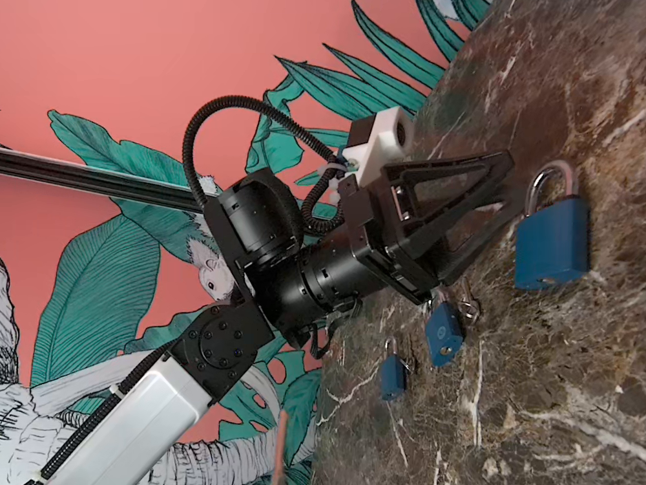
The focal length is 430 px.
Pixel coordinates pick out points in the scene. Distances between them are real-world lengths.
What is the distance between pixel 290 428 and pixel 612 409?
64.3 cm

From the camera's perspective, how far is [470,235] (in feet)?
1.096

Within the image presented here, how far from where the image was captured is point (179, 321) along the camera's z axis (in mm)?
796

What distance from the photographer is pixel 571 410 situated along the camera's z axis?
0.809 ft

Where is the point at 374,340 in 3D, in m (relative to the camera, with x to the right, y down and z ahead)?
(0.061, 0.118, 0.555)

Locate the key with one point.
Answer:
(278, 461)

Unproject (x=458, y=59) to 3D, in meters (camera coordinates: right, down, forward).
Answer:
(0.131, -0.169, 0.484)

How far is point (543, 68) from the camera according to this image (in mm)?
343

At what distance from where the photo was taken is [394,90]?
0.603 metres

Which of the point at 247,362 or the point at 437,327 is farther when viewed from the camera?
the point at 437,327

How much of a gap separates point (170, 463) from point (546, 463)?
25.52 inches

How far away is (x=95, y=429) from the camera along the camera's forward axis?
0.310 m

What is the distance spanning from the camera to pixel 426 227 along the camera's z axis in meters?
0.289

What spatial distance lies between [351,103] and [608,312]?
1.489 feet

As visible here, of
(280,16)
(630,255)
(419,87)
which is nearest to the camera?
(630,255)

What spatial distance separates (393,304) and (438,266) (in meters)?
0.188

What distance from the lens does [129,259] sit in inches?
31.98

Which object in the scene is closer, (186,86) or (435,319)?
(435,319)
